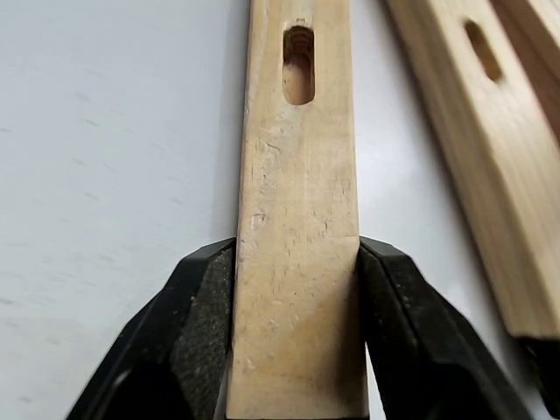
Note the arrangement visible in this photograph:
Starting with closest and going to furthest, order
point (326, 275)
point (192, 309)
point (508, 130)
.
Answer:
point (192, 309), point (326, 275), point (508, 130)

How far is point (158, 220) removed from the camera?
0.099 metres

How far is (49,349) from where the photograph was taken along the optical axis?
0.084 m

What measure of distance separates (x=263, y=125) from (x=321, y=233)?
4.4 centimetres

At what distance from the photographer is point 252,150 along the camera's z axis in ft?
0.305

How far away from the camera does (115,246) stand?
94mm

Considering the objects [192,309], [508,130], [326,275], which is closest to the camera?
[192,309]

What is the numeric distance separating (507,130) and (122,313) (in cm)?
16.8

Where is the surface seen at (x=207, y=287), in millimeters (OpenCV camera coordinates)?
(-20, 15, 66)

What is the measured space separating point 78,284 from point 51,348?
21 mm

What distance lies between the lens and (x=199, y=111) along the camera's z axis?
0.113 metres

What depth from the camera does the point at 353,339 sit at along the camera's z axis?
0.076 metres

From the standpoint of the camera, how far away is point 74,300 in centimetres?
8.8

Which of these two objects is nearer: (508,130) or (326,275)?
(326,275)

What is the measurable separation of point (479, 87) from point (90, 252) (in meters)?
0.171

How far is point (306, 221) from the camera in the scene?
3.35 inches

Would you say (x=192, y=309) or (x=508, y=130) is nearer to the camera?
(x=192, y=309)

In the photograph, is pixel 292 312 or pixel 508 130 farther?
pixel 508 130

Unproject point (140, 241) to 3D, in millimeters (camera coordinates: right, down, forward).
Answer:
(-53, 5, 96)

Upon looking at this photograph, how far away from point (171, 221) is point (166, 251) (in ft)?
0.037

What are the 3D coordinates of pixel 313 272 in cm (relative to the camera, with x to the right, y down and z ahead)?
(0.8, 1.4, 8.0)

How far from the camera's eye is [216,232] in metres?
0.103
